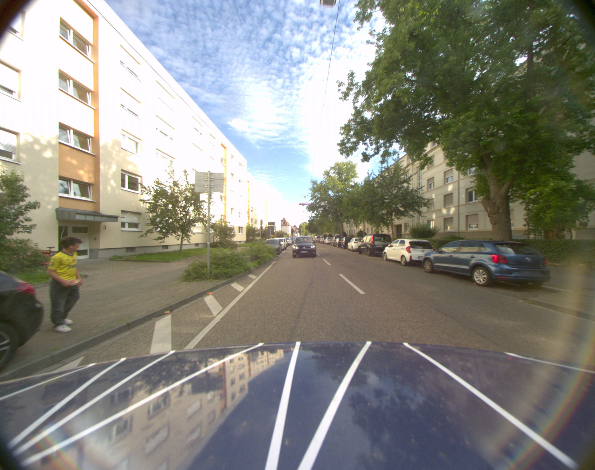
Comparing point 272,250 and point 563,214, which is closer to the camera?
point 563,214

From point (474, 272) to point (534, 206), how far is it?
8.29m

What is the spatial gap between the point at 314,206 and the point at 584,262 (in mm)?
42706

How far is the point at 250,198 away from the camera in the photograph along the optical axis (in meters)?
50.0

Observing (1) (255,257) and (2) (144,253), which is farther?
(2) (144,253)

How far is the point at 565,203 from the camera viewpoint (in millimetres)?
9286

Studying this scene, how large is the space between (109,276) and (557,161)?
1891cm

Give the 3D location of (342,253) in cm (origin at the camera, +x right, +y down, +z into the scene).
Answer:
(414, 148, 1965)

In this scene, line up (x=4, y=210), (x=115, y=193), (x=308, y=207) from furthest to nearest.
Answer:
(x=308, y=207), (x=115, y=193), (x=4, y=210)

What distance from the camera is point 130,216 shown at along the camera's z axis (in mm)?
14825

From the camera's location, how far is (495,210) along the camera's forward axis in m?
10.7

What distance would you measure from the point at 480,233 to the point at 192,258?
2736 centimetres

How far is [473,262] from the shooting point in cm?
666

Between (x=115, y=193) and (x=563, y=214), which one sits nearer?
(x=563, y=214)

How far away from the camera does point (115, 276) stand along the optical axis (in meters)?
8.71

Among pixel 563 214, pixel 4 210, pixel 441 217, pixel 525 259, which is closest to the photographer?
pixel 525 259

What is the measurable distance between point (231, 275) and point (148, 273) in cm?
469

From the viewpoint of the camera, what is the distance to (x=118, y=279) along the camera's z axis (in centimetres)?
808

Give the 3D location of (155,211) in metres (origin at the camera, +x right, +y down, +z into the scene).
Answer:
(-10.01, -1.83, 14.62)

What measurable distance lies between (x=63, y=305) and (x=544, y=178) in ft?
51.2

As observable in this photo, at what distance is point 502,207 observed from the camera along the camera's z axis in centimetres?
1049

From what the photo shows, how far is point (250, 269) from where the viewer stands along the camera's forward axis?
31.5 ft

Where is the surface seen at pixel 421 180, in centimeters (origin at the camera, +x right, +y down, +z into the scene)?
(1940, -893, 3299)
